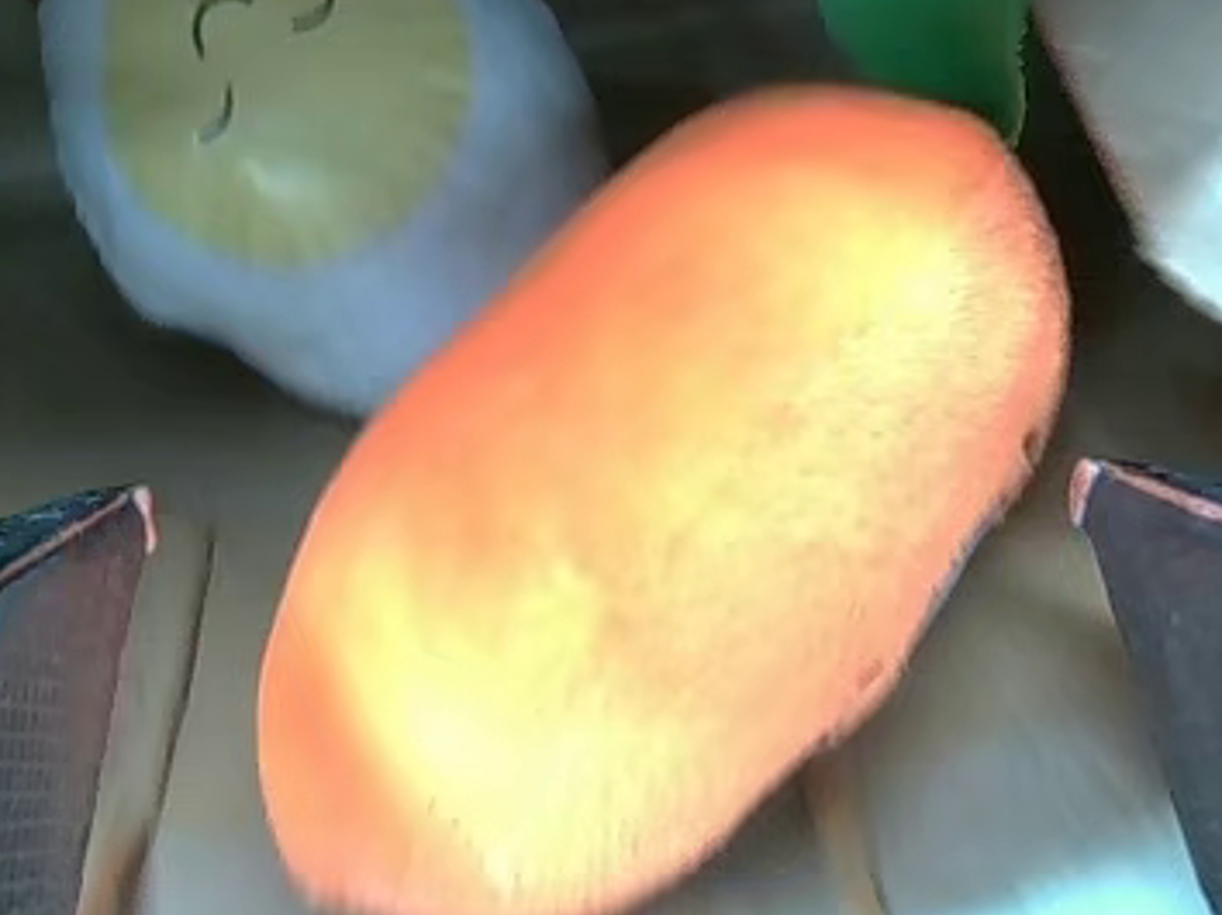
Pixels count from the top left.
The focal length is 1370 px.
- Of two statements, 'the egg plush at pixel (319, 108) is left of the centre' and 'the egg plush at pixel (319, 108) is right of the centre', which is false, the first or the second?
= the second
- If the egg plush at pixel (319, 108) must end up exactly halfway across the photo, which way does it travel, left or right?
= right
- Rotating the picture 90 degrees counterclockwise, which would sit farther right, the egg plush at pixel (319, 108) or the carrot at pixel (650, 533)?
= the carrot
